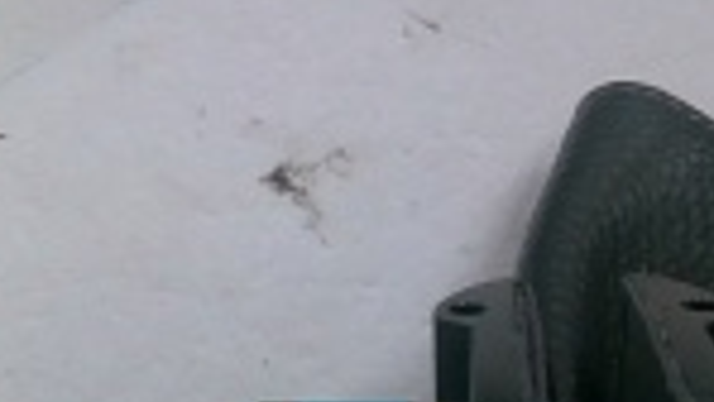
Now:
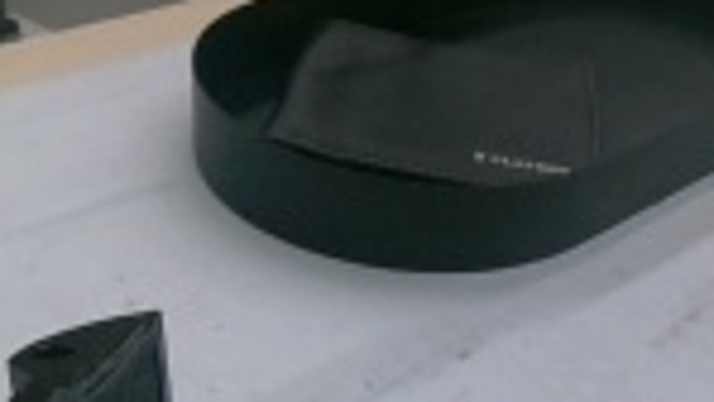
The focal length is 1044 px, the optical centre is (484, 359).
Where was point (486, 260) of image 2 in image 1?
out of view
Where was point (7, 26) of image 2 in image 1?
out of view
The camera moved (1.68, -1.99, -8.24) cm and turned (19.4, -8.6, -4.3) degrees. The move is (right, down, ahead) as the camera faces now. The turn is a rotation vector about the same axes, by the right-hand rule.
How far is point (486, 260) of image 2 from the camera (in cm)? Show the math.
In image 1: out of view, so can't triangulate
Depth ≈ 31.7 cm
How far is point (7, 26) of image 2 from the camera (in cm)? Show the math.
In image 1: out of view, so can't triangulate
Depth ≈ 115.5 cm
